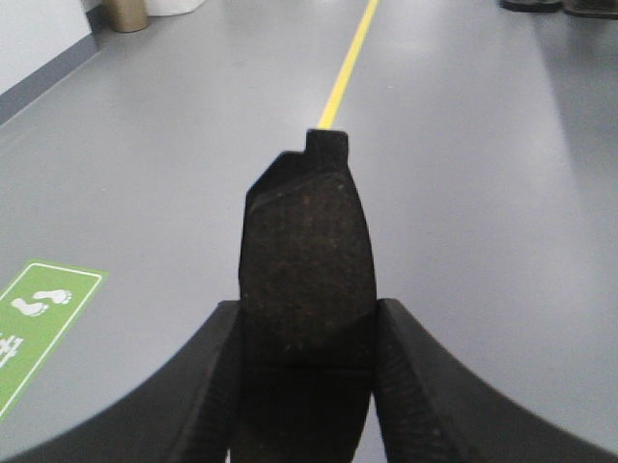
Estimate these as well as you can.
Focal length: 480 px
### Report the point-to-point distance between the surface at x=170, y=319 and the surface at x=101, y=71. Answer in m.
1.8 m.

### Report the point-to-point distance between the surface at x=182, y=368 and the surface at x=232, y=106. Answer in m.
2.3 m.

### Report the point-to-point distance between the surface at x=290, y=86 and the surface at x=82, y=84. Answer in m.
1.1 m.

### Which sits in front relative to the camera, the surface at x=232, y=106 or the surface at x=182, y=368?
The surface at x=182, y=368.

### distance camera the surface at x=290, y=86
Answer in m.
2.4 m.

